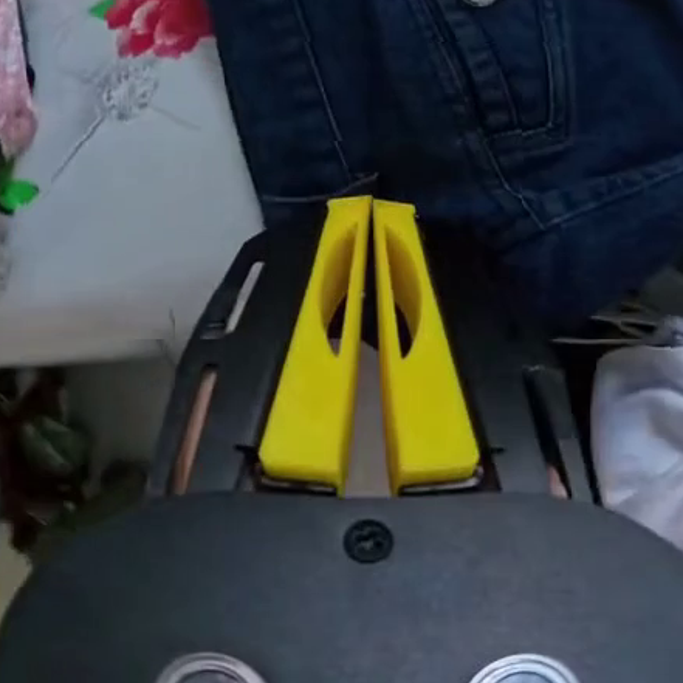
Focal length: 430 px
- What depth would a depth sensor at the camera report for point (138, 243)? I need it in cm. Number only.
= 17.6
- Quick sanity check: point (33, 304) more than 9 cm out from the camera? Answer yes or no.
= yes
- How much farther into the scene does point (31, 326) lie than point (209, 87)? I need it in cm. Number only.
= 2.9
